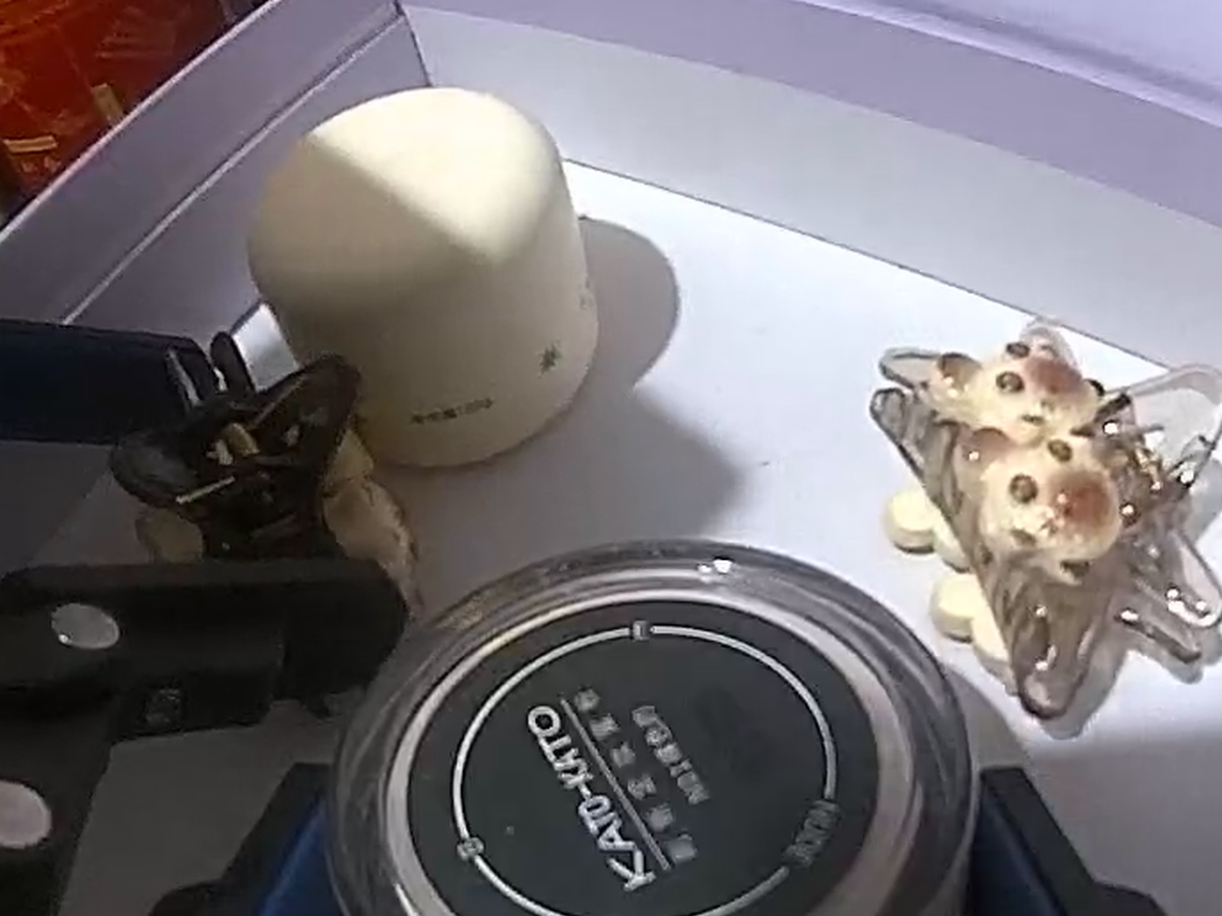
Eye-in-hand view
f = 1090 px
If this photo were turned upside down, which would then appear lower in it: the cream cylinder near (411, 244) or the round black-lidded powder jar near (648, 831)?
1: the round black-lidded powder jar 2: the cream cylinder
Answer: 2
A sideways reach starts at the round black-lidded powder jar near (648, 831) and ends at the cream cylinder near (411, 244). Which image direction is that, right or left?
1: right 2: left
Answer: 2
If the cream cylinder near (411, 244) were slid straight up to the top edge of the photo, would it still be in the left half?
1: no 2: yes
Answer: 2
